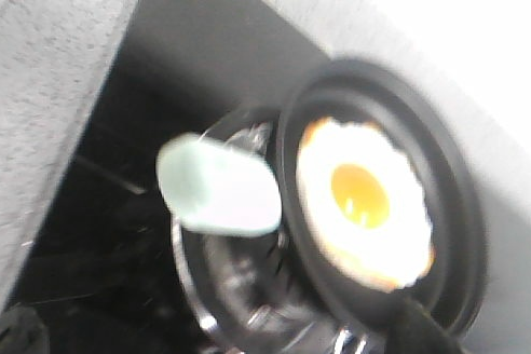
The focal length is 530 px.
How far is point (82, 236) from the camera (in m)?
0.268
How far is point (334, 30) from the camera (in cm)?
43.1
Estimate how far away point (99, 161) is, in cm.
28.3
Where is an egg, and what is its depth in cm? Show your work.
Pixel: (359, 191)
Endpoints: (340, 123), (390, 292)
Size in pixels = √((390 - 340)² + (292 - 123)²) = 176 px
Physical size ≈ 10.1 cm
Depth = focal length × physical size / size in pixels = 530 × 10.1 / 176 = 30.4 cm
